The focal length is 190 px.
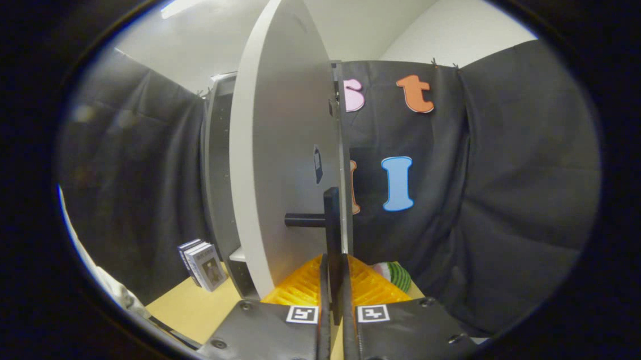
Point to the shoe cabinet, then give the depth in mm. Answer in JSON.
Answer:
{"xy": [218, 170], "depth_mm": 468}

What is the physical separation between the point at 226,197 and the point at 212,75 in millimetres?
2429

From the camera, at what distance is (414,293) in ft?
1.694

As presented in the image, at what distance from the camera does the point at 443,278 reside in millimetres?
772

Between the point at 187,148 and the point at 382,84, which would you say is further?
the point at 187,148

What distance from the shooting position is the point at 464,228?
715 mm

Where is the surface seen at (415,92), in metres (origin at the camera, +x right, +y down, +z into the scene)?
(0.466, -0.509, 0.743)

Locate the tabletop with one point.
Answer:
(195, 311)

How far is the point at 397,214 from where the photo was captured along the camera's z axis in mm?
824

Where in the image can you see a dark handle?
(332, 226)

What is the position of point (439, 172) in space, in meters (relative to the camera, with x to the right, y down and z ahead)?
(0.556, -0.041, 0.742)

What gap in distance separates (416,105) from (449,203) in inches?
23.19

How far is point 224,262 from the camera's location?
17.46 inches

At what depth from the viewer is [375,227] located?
33.90 inches

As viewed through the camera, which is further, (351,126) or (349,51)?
(349,51)

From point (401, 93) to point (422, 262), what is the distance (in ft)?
3.406

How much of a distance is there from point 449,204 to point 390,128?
0.521m

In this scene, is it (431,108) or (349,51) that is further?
(349,51)

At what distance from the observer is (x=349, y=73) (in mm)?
821

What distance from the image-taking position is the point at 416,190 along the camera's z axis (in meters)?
0.789
